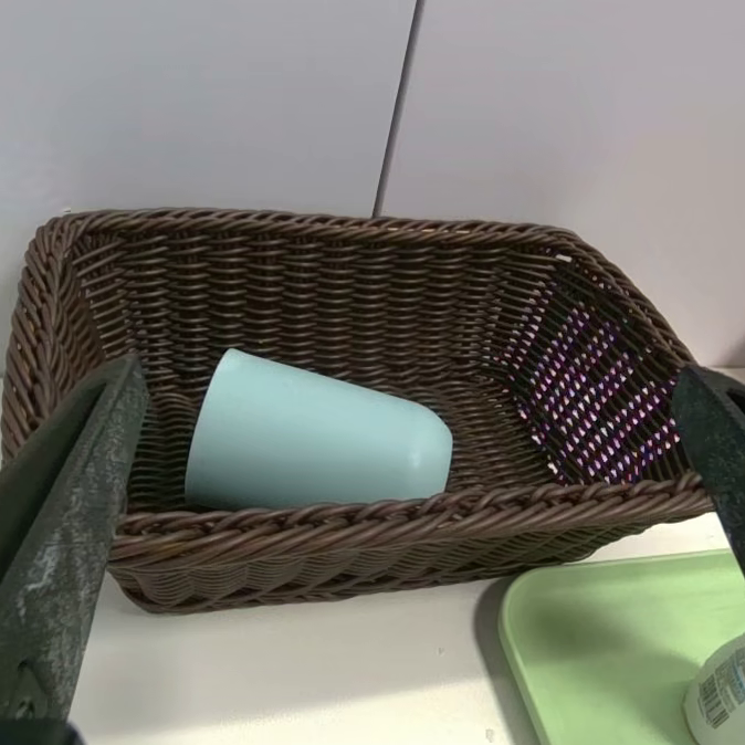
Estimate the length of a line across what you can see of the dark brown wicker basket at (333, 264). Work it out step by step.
Actual size ≈ 18.9 cm
Edge pixels: (347, 217), (359, 595)
Size in the image = sqrt((359 - 347)^2 + (595 - 217)^2) = 378 px
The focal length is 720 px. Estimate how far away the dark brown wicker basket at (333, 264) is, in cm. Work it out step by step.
Depth = focal length * actual size / size in the image = 720 * 18.9 / 378 = 36.0 cm
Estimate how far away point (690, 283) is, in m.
0.466
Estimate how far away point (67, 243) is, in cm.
31.9
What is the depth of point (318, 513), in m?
0.235
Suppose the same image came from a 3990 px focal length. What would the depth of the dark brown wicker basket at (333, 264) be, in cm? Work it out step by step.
Depth = focal length * actual size / size in the image = 3990 * 18.9 / 378 = 199.5 cm
